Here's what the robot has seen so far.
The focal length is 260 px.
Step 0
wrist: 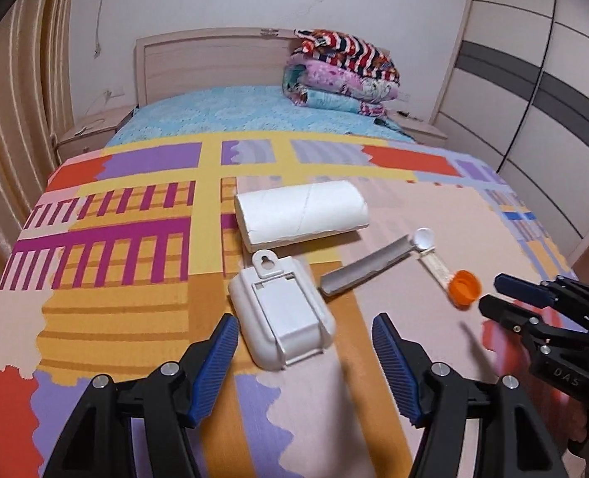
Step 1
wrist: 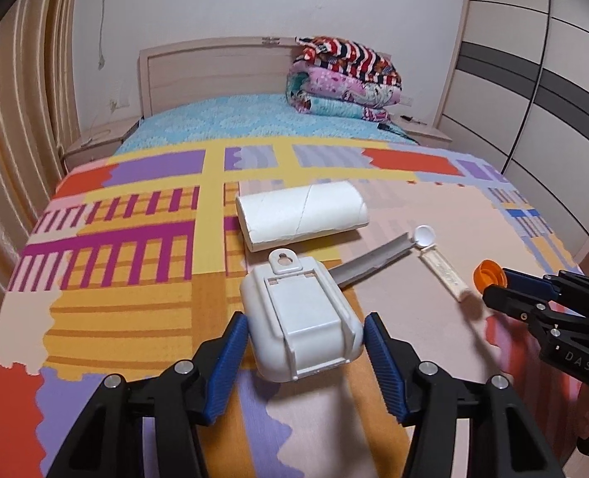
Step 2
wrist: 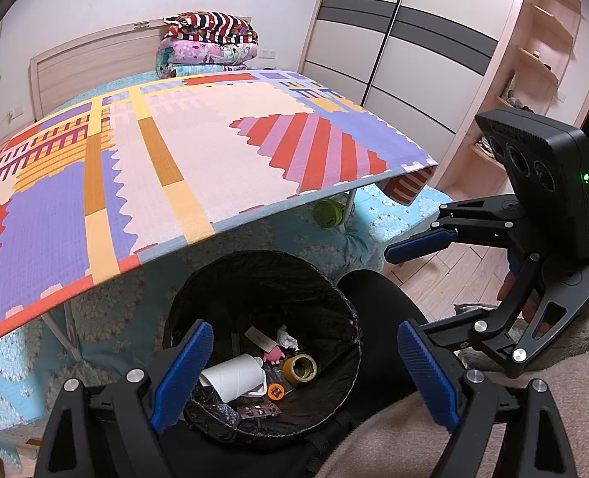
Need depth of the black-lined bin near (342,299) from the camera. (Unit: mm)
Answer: I'd estimate 326 millimetres.
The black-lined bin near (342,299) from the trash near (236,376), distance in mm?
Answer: It's about 184 millimetres.
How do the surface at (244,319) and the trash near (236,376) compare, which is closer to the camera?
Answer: The trash near (236,376), it seems.
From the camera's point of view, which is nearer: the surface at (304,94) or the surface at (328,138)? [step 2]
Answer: Looks like the surface at (328,138).
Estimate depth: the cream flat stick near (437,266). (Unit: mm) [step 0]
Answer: Around 204 millimetres.
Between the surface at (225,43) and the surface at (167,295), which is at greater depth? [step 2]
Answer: The more distant is the surface at (225,43).
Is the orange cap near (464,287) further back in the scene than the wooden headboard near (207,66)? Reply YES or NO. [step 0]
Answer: NO
